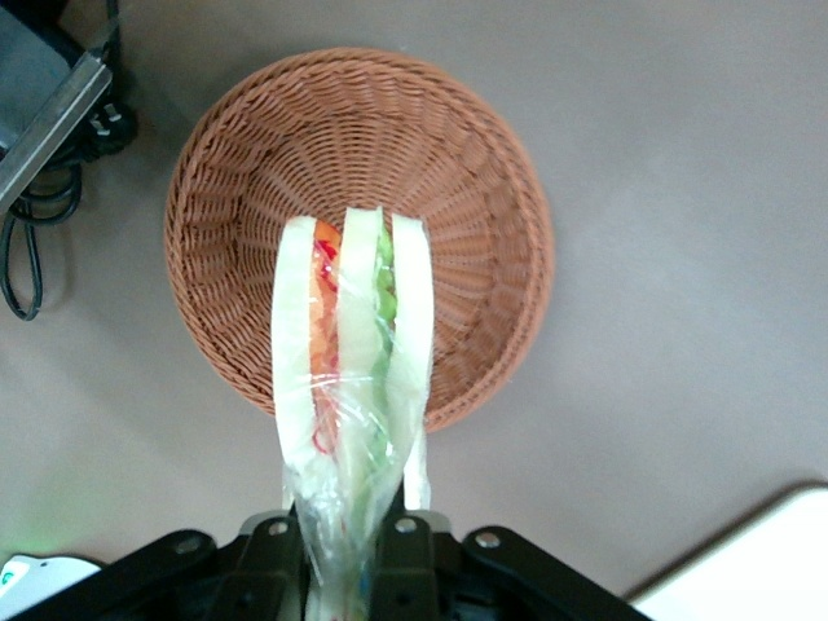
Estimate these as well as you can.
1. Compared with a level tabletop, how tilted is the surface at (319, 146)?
3°
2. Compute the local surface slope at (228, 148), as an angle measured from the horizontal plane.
62°
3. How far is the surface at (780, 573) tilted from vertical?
88°
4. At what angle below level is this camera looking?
72°
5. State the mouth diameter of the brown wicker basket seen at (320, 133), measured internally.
26.6 cm
